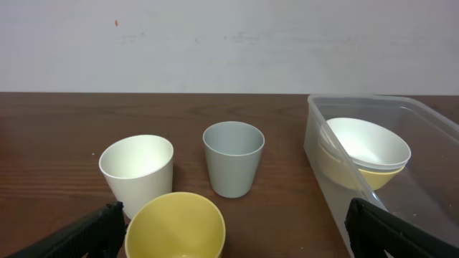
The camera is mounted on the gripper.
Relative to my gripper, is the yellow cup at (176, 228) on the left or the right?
Left
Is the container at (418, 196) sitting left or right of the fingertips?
Right
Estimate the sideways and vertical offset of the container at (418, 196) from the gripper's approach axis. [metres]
Right by 0.267m / down by 0.158m
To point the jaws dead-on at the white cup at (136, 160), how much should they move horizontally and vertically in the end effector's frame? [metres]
Left by 0.119m / down by 0.092m
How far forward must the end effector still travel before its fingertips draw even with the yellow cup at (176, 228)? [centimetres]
9.0cm
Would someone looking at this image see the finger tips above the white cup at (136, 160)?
No
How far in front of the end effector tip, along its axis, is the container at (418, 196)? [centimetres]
18.2cm
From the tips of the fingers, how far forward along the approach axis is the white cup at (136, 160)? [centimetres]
17.4cm
